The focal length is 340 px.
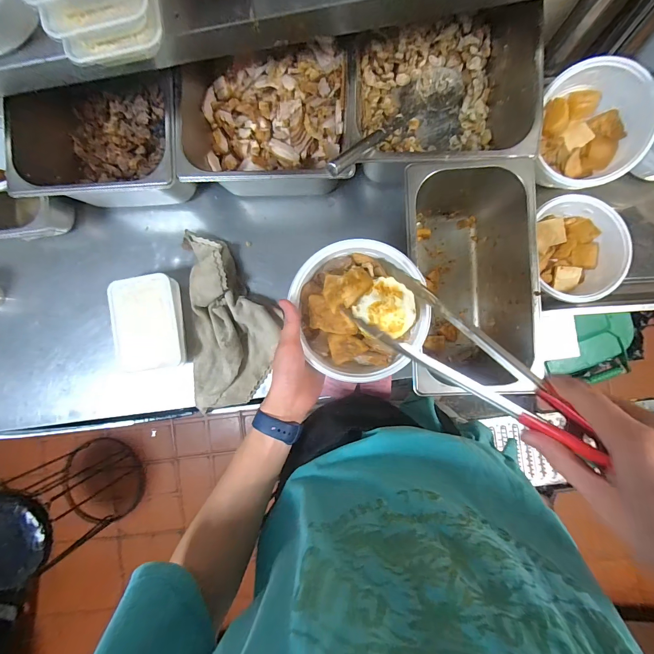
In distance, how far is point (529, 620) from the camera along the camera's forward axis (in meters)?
0.211

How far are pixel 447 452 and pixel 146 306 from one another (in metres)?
0.529

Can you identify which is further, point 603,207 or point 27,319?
point 27,319

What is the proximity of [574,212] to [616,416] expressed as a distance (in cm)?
48.9

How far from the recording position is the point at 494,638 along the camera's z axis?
201 millimetres

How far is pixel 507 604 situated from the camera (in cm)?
22.1

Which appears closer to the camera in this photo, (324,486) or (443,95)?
(324,486)

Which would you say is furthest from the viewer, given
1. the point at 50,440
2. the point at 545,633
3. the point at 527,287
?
the point at 50,440

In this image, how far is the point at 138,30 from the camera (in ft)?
1.242

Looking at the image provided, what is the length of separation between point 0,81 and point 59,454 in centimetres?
146.8

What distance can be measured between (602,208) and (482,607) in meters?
0.602

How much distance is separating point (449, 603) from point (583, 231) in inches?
23.73

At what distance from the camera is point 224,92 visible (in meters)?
0.570

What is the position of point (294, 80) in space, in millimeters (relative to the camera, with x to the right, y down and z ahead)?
(-52, -401, 552)

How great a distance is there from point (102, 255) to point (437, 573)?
2.471 ft

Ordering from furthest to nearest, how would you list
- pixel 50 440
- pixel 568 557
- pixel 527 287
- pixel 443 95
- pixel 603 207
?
1. pixel 50 440
2. pixel 443 95
3. pixel 603 207
4. pixel 527 287
5. pixel 568 557

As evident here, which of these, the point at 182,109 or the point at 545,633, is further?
the point at 182,109

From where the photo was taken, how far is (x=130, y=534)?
1373 millimetres

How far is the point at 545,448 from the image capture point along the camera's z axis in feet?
0.832

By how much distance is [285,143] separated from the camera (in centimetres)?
58.9

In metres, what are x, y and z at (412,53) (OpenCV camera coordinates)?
(0.149, -0.475, 0.589)

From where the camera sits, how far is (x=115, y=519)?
1367 mm

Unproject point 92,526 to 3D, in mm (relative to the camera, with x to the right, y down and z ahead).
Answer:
(-918, 782, 1327)
